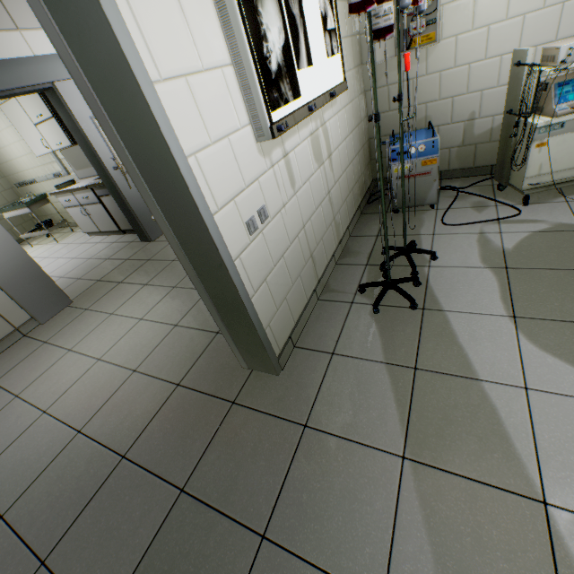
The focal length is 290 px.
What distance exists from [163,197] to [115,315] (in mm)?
2338

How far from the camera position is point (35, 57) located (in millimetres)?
3113

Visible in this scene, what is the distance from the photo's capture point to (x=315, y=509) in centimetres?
126

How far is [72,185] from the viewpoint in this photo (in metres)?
5.16

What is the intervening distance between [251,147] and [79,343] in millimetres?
2602

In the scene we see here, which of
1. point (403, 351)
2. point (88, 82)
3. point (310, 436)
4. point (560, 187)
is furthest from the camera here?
point (560, 187)

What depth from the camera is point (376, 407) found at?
1.54 m

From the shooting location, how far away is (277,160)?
1726 mm

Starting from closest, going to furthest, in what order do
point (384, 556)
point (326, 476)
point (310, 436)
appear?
1. point (384, 556)
2. point (326, 476)
3. point (310, 436)

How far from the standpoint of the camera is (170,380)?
2098 mm

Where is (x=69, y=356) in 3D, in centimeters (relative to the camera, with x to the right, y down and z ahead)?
(-204, 65, 269)

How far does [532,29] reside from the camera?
2.47 metres

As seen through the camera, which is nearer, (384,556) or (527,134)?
(384,556)

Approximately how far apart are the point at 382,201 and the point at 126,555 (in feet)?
7.32

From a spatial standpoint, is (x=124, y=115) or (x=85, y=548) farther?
(x=85, y=548)

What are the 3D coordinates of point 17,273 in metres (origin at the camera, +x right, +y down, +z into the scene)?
(-2.91, -0.14, 3.10)

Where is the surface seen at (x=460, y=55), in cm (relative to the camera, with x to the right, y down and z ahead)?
(166, -222, 275)

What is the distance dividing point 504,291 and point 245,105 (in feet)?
6.44

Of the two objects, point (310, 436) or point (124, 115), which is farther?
point (310, 436)

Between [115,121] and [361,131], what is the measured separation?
2869mm

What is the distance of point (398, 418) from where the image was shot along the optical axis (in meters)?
1.47

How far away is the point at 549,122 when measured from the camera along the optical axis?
2215 mm

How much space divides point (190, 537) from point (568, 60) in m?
3.71
